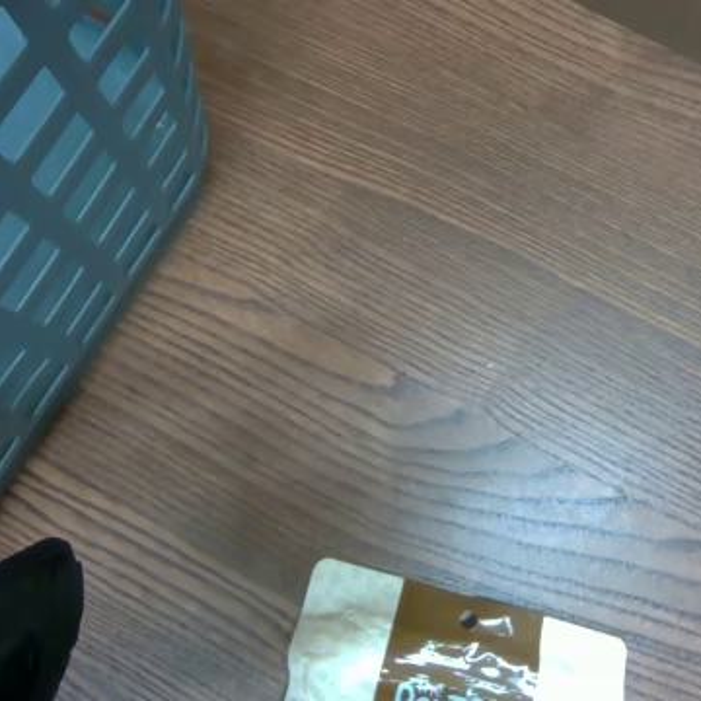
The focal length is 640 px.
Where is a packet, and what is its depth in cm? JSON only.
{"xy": [400, 641], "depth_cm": 29.0}
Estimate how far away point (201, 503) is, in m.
0.31
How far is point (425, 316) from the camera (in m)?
0.34
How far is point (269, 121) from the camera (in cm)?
35.5
